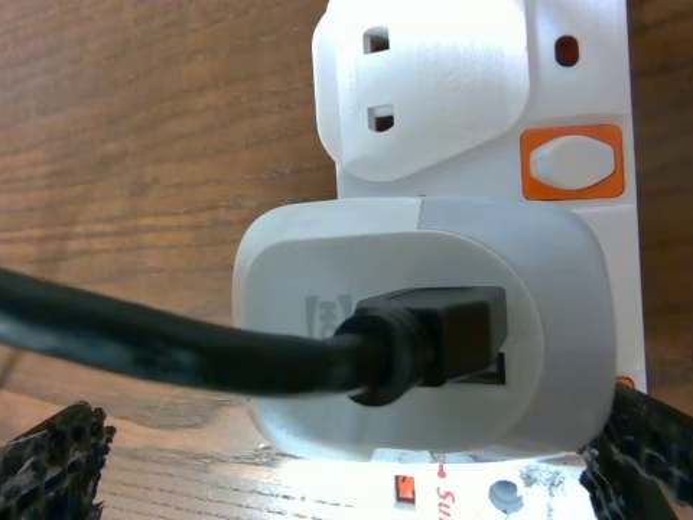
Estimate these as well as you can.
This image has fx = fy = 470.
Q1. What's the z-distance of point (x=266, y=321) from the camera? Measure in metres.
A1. The depth is 0.086 metres.

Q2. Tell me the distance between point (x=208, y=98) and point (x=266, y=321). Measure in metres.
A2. Around 0.101 metres, point to point.

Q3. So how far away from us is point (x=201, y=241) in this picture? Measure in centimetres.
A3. About 15.9 centimetres from the camera.

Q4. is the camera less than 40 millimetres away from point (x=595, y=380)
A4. No.

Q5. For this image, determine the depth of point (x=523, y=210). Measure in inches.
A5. I'd estimate 3.1 inches.

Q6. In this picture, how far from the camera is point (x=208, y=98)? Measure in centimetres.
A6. That's 15.6 centimetres.

